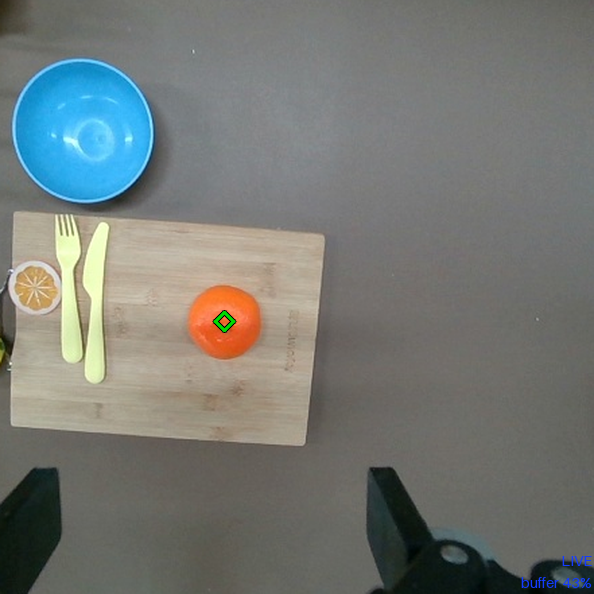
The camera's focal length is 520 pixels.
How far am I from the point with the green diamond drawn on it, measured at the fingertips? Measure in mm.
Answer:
The gap is 343 mm.
